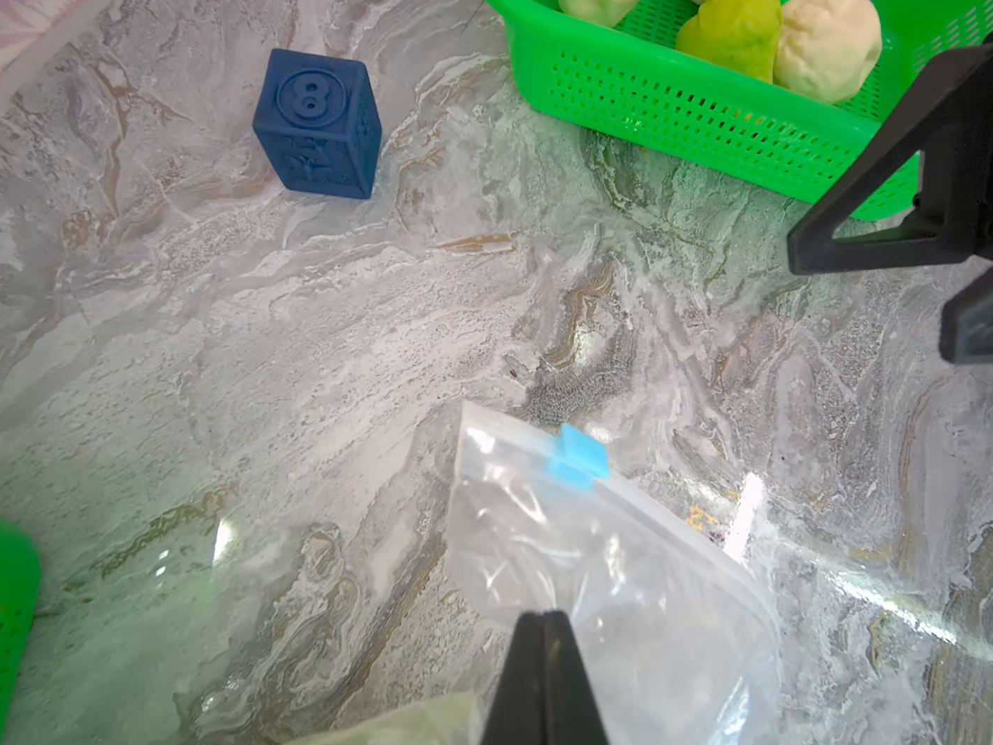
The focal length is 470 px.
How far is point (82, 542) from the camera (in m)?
0.242
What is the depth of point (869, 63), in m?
0.332
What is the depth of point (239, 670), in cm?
23.6
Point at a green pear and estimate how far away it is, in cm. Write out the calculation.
Pixel: (729, 34)
Opposite edges: (700, 7), (780, 35)
Size in the image = √((780 - 700)² + (35 - 7)²) = 85 px
Real size ≈ 5.5 cm
Depth = focal length × real size / size in the image = 470 × 5.5 / 85 = 30.4 cm
